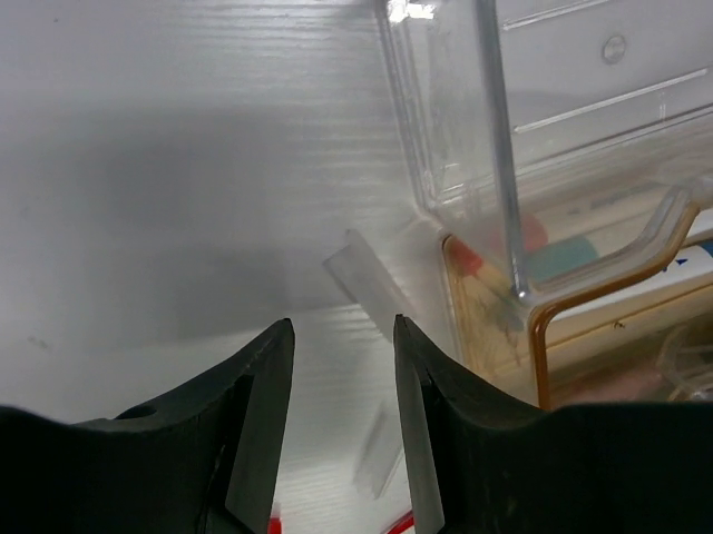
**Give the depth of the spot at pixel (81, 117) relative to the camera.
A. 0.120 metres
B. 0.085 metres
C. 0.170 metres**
A

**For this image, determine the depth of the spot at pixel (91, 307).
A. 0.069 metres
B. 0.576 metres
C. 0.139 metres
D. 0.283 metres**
C

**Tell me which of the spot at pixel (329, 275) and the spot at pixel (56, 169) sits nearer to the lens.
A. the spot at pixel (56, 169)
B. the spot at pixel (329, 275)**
A

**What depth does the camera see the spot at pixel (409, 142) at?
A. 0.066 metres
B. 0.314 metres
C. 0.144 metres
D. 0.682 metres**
C

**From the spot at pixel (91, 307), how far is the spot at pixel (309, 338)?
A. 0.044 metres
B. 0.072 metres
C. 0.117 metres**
B

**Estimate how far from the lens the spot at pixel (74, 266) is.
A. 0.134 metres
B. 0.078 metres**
A

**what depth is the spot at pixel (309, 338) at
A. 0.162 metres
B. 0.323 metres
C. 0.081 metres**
A

